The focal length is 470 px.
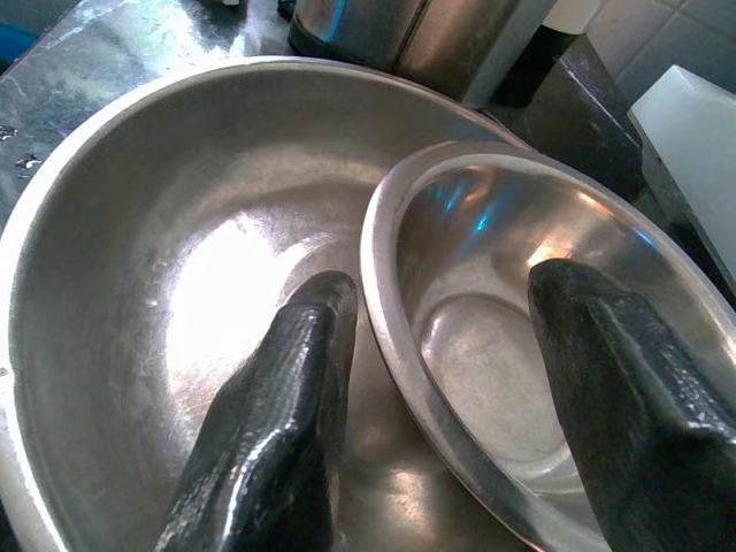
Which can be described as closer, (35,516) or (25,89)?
(35,516)

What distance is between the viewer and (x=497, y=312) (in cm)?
16.0

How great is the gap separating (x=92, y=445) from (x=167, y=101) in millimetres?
90

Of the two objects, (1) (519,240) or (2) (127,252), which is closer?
(2) (127,252)

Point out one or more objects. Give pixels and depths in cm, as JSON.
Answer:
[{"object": "large steel bowl", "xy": [148, 231], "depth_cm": 12.5}, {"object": "smaller steel bowl", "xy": [518, 346], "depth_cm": 15.5}]

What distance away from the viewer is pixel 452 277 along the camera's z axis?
0.156m

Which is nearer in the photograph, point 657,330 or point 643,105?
point 657,330

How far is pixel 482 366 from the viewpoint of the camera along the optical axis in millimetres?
147

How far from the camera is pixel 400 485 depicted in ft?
0.373

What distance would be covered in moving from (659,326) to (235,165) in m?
0.128

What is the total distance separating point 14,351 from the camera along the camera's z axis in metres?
0.079

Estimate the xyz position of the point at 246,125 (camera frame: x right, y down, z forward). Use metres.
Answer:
(-0.040, -0.048, 0.153)

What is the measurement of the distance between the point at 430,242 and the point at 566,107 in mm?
286

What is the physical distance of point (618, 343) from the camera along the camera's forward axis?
0.067 m

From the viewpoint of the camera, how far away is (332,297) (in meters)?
0.084

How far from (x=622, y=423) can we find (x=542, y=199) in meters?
0.100

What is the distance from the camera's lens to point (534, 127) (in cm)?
30.9

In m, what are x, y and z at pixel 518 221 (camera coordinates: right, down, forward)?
(0.051, -0.016, 0.154)
